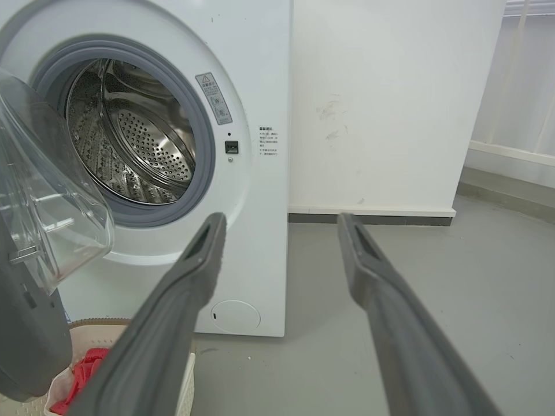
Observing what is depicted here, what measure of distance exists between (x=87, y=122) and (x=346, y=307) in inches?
35.28

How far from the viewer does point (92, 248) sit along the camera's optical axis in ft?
1.121

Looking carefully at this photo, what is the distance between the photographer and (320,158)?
42.69 inches

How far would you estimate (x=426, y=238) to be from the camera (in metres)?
1.106

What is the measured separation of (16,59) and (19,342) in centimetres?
48.4

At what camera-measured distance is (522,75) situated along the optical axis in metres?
1.284

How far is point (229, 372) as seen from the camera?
2.108ft

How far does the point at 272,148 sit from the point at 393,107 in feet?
2.319

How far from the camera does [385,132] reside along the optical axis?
102.7cm

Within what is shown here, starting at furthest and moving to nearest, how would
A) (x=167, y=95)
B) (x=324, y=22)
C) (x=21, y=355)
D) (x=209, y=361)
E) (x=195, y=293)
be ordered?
(x=324, y=22)
(x=167, y=95)
(x=209, y=361)
(x=21, y=355)
(x=195, y=293)

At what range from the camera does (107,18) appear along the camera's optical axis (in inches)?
16.14

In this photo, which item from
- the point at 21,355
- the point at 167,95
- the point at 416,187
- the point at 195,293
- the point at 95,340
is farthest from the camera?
the point at 416,187

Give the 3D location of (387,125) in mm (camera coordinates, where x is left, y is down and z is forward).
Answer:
(-391, -297, 1017)

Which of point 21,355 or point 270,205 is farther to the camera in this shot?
point 270,205

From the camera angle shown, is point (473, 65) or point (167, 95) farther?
point (473, 65)

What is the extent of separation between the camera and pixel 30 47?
1.439 ft

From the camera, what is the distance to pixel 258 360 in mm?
668

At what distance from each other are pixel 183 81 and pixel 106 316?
588mm

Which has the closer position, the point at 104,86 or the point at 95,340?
the point at 95,340

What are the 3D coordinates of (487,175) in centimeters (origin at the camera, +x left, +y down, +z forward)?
(-112.0, -17.5, 151.0)

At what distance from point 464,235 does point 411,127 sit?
0.489 m

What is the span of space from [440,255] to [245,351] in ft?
2.467

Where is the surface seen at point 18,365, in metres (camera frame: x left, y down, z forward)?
(0.204, 0.124, 0.213)
